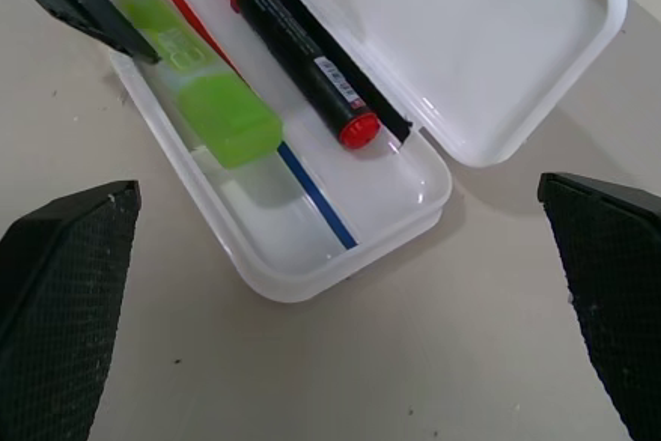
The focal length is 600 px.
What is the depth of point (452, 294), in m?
0.21
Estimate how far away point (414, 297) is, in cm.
20.5
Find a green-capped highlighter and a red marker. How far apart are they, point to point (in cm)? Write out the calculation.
Green-capped highlighter: pixel (240, 130), depth ≈ 21.1 cm
Red marker: pixel (341, 107), depth ≈ 23.1 cm
Difference across the image ≈ 3.8 cm
Depth difference = 23.1 - 21.1 = 2.0 cm
Total distance = √(difference across the image² + depth difference²) = √(3.8² + 2.0²) = 4.3 cm
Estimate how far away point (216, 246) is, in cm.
20.9
